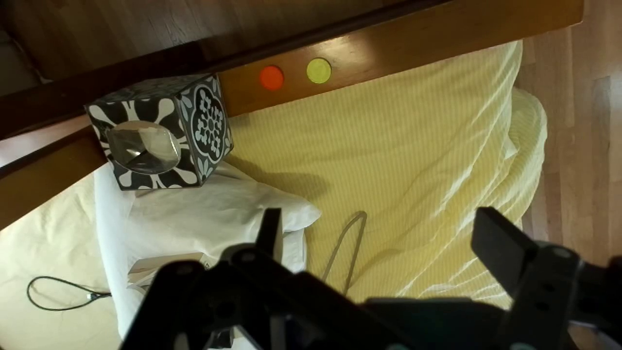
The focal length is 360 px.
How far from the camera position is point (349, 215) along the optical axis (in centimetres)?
69.6

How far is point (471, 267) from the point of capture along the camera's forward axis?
67.7cm

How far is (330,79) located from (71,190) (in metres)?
0.604

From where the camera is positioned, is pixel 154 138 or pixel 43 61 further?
pixel 43 61

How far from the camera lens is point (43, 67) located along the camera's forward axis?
2.702ft

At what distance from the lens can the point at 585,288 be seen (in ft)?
0.366

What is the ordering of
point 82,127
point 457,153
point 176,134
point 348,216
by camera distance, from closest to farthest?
point 176,134, point 82,127, point 457,153, point 348,216

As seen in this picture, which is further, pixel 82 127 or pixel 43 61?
pixel 43 61

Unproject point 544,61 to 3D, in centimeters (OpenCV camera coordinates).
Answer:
(54.9, -27.6, 84.9)

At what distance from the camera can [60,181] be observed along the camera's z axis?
0.426 meters

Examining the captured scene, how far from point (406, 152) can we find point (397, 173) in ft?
0.139

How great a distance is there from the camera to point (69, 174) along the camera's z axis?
43.8 cm

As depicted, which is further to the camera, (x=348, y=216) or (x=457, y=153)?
(x=348, y=216)

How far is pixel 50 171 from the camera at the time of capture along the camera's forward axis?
413 mm

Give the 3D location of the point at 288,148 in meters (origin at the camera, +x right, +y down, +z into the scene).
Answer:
(-0.046, -0.052, 0.643)

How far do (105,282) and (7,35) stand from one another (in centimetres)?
61.5

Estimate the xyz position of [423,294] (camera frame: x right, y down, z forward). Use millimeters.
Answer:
(217, 232, 706)

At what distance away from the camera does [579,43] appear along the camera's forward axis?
82.3cm

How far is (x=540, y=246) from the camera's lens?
4.95 inches

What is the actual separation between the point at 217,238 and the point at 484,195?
0.434m

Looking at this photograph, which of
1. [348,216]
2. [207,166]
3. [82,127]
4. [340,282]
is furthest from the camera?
[340,282]

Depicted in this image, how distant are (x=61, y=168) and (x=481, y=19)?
549mm

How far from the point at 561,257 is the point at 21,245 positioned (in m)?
1.075
